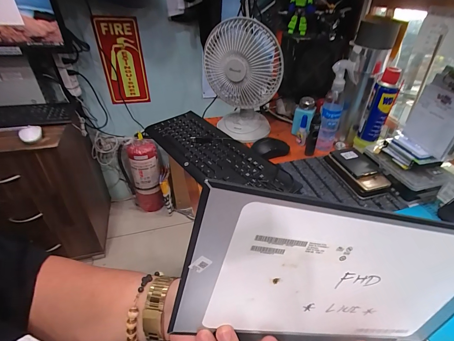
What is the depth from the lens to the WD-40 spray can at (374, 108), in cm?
59.1
